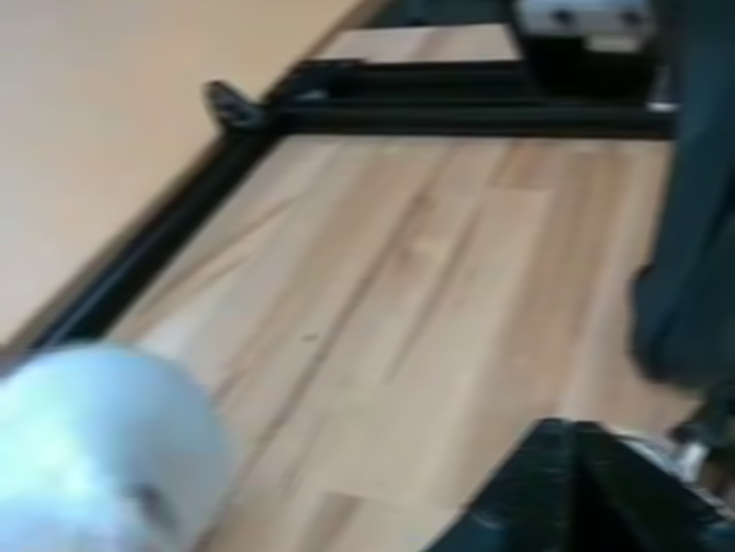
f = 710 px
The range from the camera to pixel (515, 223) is 401 millimetres.
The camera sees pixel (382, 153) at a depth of 504 millimetres.
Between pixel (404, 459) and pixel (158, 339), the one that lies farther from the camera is pixel (158, 339).
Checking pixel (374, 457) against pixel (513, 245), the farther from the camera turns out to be pixel (513, 245).
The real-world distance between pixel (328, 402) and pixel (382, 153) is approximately 221 millimetres.
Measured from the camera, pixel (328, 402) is 339 millimetres away.
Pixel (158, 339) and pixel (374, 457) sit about 164 millimetres from each other.
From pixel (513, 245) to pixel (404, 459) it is 144 millimetres.
